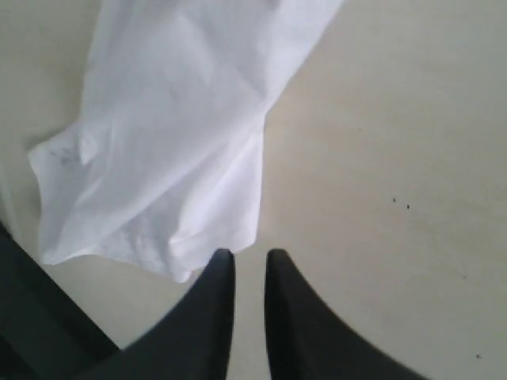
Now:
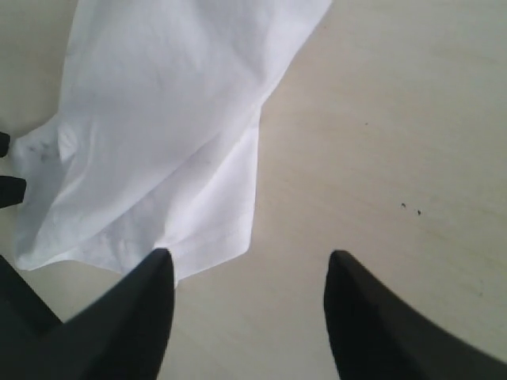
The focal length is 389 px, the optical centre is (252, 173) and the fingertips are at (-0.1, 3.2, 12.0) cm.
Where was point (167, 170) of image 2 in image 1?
[180, 173]
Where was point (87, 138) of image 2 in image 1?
[106, 144]
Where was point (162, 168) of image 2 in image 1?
[175, 171]
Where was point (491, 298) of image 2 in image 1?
[473, 280]
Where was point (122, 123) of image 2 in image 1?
[138, 131]
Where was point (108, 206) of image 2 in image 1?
[126, 205]
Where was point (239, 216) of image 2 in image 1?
[246, 213]
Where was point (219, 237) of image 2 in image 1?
[228, 232]
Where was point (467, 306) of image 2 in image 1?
[452, 288]
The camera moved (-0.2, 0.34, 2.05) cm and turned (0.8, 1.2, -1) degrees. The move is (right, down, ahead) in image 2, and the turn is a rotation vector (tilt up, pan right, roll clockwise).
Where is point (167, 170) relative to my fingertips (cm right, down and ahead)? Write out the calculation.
Same point in image 1: (180, 173)
Lens distortion: small
With the camera's turn undone = (180, 173) rotated by (-0.8, -1.2, 1) degrees = (171, 177)
Parallax in y = 177 - 170 = 7 px, too small to triangulate
Depth by eye ≈ 22.1 cm
Right of the camera = (x - centre x) * depth / focal length = (167 - 252) * 22.1 / 389 = -4.8 cm
Down from the camera = (y - centre y) * depth / focal length = (170 - 173) * 22.1 / 389 = -0.2 cm
Offset = (right, down, depth) - fingertips = (-4.8, -0.2, 22.1) - (-0.1, 3.2, 12.0) = (-4.7, -3.4, 10.1) cm
If I closed now, would that point be between the fingertips? no
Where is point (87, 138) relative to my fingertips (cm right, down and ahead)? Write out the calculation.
Same point in image 1: (106, 144)
Lens distortion: small
With the camera's turn undone = (106, 144) rotated by (-0.8, -1.2, 1) degrees = (97, 147)
Parallax in x = 97 - 87 = 10 px
Pixels from centre = 97 - 252 = -155 px
Depth = (focal length * move right - pixels from centre * move ahead) / parallax = (389 * (-0.2) - (-155) * 2.05) / 10 = (-77.8 - (-317.75)) / 10 = 239.95 / 10 = 24.0 cm
Right of the camera = (x - centre x) * depth / focal length = (87 - 252) * 24.0 / 389 = -10.2 cm
Down from the camera = (y - centre y) * depth / focal length = (138 - 173) * 24.0 / 389 = -2.2 cm
Offset = (right, down, depth) - fingertips = (-10.2, -2.2, 24.0) - (-0.1, 3.2, 12.0) = (-10.1, -5.4, 12.0) cm
If I closed now, would that point be between the fingertips? no
